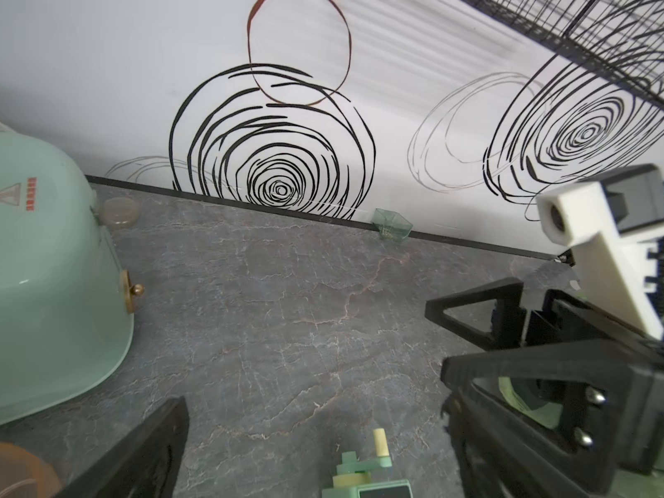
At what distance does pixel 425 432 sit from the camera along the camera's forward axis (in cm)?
33.3

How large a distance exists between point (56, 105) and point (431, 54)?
449 millimetres

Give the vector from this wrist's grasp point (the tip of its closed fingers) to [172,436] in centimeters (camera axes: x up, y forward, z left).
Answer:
(-0.4, -1.1, 4.4)

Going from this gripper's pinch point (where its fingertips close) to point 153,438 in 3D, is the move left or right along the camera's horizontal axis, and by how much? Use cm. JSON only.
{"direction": "left", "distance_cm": 4.4}

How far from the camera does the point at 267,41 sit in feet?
0.996

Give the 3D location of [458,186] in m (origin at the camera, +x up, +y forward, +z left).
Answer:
(0.106, 0.526, -0.230)

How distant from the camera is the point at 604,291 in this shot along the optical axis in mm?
175

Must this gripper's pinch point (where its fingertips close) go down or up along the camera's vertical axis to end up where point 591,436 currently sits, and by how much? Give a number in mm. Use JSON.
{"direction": "down", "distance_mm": 31}

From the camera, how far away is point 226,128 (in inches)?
14.50

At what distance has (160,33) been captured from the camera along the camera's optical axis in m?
0.279

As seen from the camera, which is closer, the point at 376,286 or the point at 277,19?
the point at 277,19

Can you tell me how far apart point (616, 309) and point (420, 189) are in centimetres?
36.9

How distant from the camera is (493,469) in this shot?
74 mm

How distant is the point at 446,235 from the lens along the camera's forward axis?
2.043 ft

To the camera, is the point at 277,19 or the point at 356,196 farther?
the point at 356,196

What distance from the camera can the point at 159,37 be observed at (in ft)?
0.923

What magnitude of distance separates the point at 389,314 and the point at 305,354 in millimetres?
146

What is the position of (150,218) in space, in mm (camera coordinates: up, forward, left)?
(38, 355, 241)

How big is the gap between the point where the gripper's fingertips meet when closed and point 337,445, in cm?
23.9

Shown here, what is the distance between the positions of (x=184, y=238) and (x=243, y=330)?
14.3cm

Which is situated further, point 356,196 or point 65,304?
point 356,196

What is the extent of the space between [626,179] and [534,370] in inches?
4.20

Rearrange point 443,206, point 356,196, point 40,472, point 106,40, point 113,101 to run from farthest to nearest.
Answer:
1. point 443,206
2. point 356,196
3. point 113,101
4. point 106,40
5. point 40,472

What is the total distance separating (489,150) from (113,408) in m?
0.585

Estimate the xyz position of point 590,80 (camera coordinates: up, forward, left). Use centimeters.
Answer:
(22.0, 41.2, -35.9)

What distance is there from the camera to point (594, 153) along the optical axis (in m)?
0.516

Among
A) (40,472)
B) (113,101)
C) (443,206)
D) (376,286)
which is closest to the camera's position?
(40,472)
